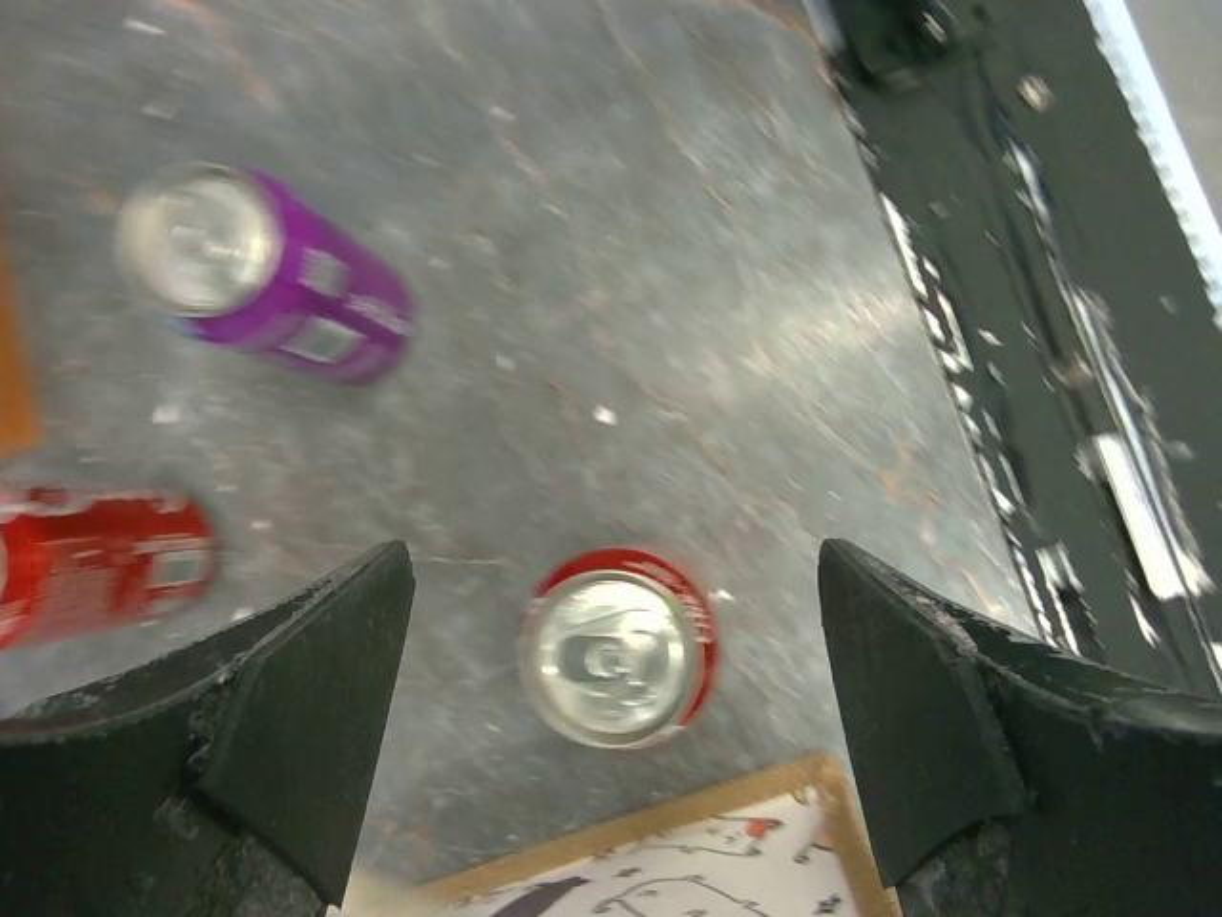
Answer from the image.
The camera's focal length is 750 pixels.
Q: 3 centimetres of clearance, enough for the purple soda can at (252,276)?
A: No.
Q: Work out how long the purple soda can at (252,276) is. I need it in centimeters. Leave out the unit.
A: 11.8
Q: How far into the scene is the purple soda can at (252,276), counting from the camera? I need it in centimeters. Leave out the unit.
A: 25.1
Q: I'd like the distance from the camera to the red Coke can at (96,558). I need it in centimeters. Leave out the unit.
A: 29.0
